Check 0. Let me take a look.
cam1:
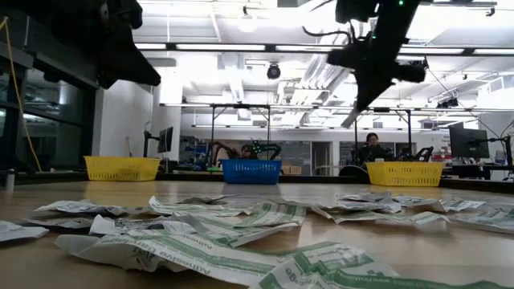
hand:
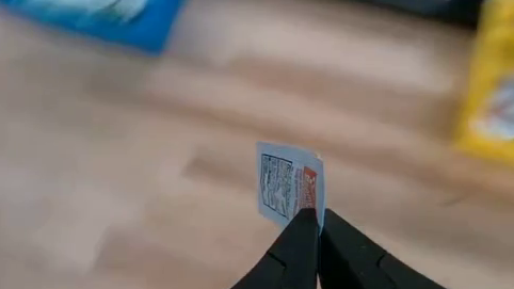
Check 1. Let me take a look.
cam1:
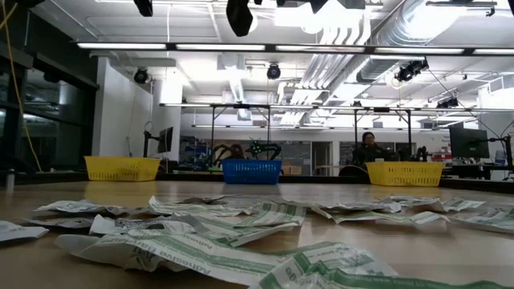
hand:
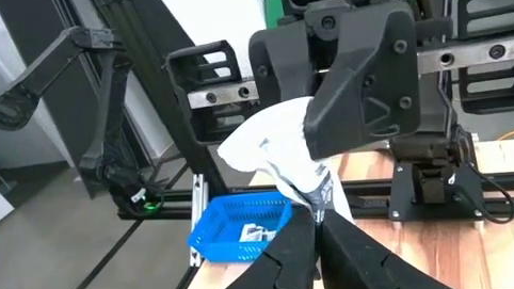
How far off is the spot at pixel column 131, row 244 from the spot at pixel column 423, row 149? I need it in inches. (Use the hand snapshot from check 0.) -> Around 9.5 inches
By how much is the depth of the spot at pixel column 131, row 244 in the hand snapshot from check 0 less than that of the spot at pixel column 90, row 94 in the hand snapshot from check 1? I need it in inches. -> 85.8 inches
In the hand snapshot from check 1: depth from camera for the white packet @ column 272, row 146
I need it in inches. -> Around 4.4 inches
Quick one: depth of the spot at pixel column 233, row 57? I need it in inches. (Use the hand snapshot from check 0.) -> Around 11.9 inches
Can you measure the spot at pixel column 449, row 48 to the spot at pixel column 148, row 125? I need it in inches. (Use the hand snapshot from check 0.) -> Around 10.2 inches
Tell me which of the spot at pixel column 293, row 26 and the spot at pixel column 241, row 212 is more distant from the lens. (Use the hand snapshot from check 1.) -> The spot at pixel column 241, row 212
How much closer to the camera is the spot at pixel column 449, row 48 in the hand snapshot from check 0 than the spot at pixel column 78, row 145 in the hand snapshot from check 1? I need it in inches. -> 92.1 inches
